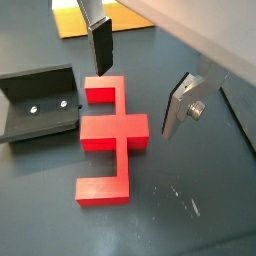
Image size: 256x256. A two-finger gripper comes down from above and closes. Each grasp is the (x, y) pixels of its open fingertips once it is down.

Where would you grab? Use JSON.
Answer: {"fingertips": [[90, 162], [100, 114]]}

